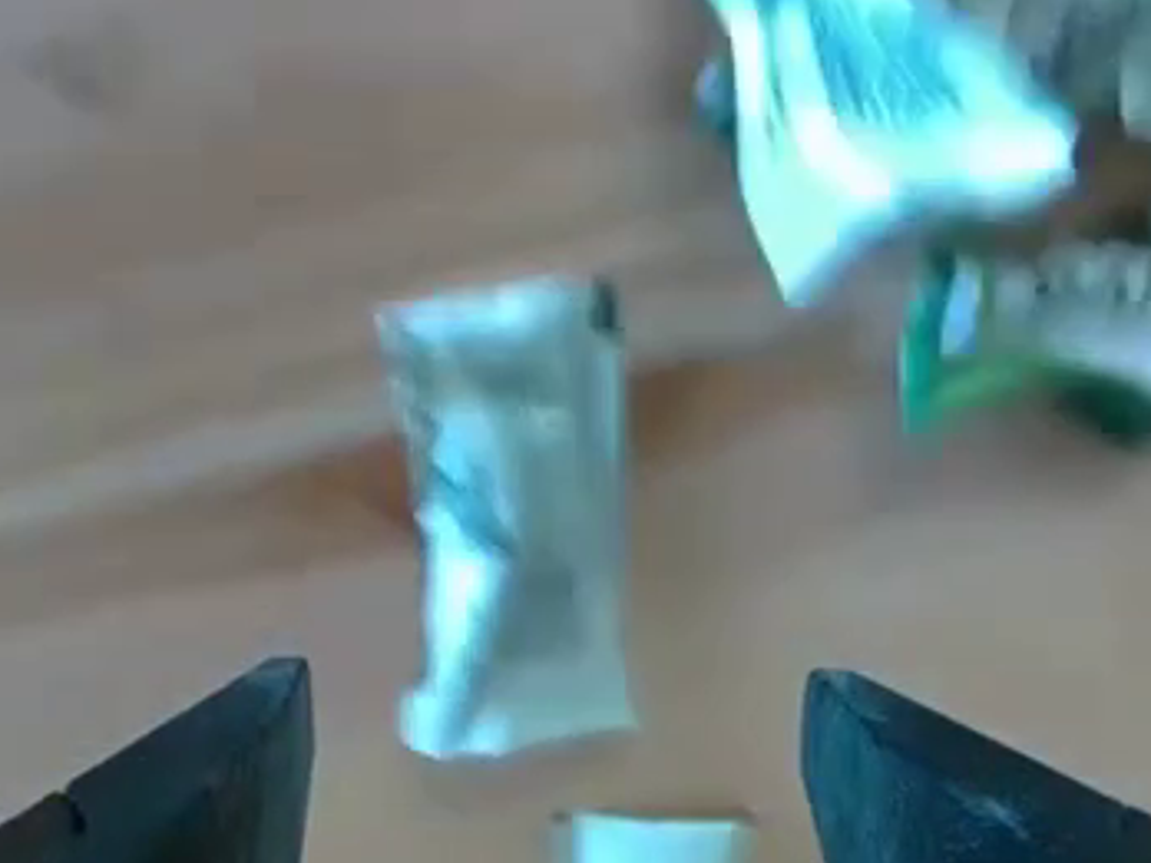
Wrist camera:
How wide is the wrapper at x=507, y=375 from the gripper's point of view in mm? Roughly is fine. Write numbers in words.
twenty-seven millimetres
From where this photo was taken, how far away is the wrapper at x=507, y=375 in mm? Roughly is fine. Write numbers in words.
one hundred thirty-one millimetres
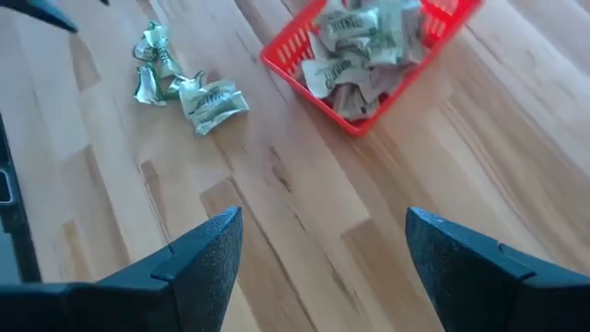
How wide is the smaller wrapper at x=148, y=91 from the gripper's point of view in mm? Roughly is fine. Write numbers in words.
twenty-seven millimetres
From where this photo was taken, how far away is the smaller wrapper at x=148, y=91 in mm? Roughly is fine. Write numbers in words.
three hundred twenty-four millimetres
